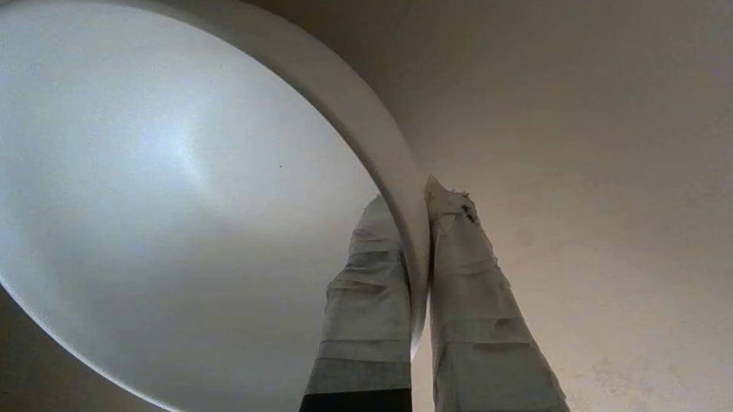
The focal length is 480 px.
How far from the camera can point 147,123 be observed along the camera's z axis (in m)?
0.21

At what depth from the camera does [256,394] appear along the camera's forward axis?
200 millimetres

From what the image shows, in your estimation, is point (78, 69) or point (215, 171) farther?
point (215, 171)

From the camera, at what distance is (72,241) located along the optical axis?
20.8 centimetres

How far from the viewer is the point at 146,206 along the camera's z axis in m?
0.22

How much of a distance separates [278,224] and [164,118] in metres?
0.07

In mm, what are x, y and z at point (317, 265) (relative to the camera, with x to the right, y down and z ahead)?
(-22, 28, 221)

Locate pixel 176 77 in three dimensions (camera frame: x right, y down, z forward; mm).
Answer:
(-74, -50, 192)

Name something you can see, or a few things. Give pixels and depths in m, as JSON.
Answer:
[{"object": "dish", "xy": [143, 205], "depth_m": 0.222}]

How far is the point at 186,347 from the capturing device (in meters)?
0.21

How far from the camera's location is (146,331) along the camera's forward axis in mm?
215

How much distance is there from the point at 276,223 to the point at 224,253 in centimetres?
2.9

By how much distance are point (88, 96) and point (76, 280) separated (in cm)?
7.9

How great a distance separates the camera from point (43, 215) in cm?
19.9

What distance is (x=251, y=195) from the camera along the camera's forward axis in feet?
0.76

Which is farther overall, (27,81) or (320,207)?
(320,207)

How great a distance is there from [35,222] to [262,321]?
10.2 centimetres
